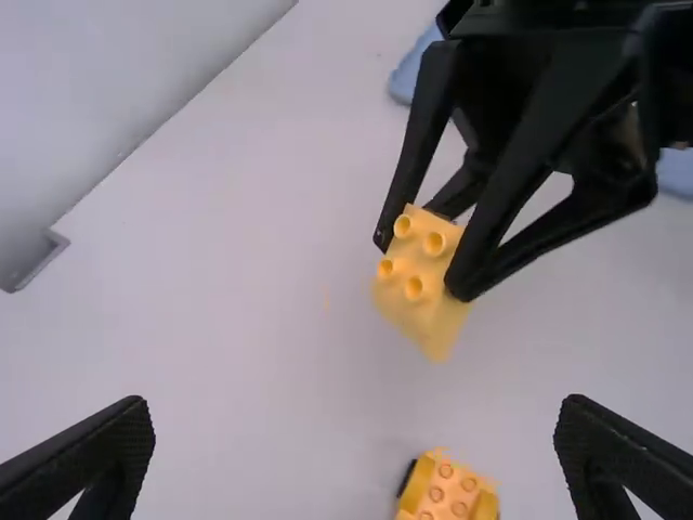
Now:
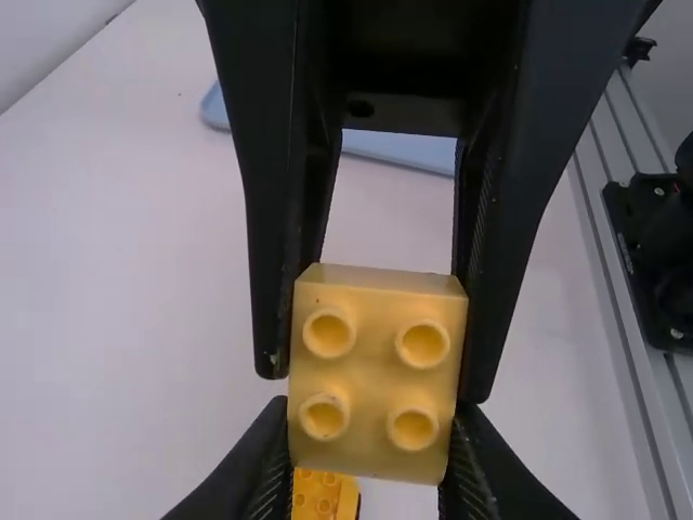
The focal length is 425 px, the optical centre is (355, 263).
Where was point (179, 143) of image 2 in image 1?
[365, 112]
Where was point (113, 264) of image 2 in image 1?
[294, 223]
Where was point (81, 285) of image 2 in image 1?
[267, 238]
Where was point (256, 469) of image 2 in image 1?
on the gripper
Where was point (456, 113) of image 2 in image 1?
moved
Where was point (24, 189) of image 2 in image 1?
[231, 141]
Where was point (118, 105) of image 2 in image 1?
[314, 69]
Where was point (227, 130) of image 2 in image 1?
[412, 103]
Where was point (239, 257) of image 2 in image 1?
hidden
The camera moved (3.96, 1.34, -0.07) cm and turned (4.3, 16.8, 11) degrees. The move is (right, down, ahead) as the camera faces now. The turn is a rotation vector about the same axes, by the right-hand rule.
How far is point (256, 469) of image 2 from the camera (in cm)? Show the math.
Same point in image 1: it moves with the camera, so can't triangulate
Depth ≈ 6.4 cm
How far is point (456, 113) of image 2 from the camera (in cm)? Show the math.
Same point in image 1: it moved, so can't triangulate
Depth ≈ 11.2 cm
